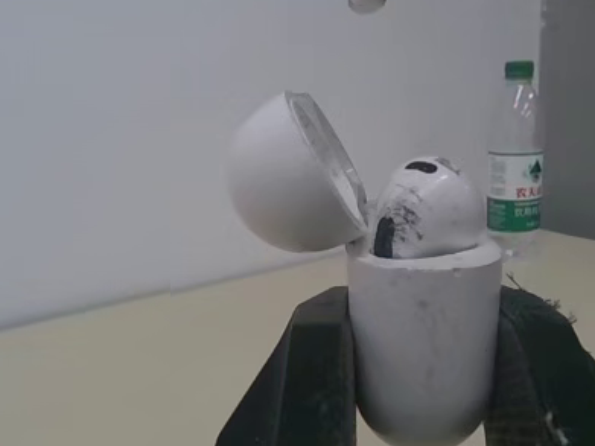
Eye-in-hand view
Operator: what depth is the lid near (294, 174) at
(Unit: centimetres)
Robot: 7.4 cm
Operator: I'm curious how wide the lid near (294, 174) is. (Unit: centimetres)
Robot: 1.7 cm
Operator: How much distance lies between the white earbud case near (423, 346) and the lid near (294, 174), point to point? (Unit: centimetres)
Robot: 2.7 cm
